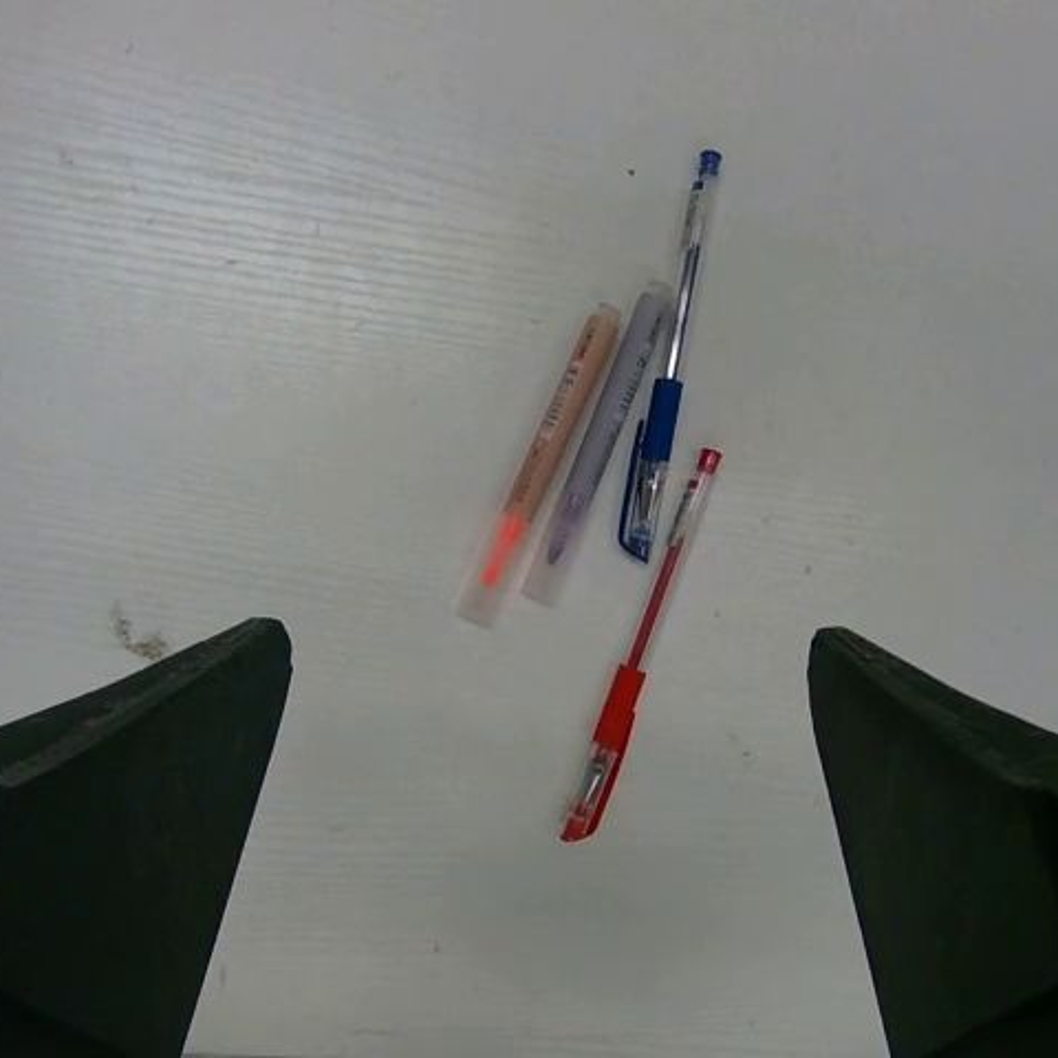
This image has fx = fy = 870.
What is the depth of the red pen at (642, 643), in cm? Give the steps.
Actual size ≈ 14.7 cm
Opposite edges: (577, 840), (707, 449)
Size in pixels = √((707 - 577)² + (840 - 449)²) = 412 px
Distance = focal length × actual size / size in pixels = 870 × 14.7 / 412 = 31.0 cm
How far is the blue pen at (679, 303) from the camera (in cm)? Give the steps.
Actual size ≈ 14.5 cm
Opposite edges: (633, 554), (707, 151)
Size in pixels = √((707 - 633)² + (554 - 151)²) = 410 px
Distance = focal length × actual size / size in pixels = 870 × 14.5 / 410 = 30.8 cm
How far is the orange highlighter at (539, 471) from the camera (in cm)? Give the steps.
Actual size ≈ 11.9 cm
Opposite edges: (473, 620), (612, 308)
Size in pixels = √((612 - 473)² + (620 - 308)²) = 342 px
Distance = focal length × actual size / size in pixels = 870 × 11.9 / 342 = 30.3 cm
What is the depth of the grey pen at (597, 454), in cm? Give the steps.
Actual size ≈ 11.9 cm
Opposite edges: (538, 601), (665, 286)
Size in pixels = √((665 - 538)² + (601 - 286)²) = 340 px
Distance = focal length × actual size / size in pixels = 870 × 11.9 / 340 = 30.4 cm
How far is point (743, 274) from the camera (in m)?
0.314
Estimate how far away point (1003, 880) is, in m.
0.082
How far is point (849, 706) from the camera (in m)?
0.127
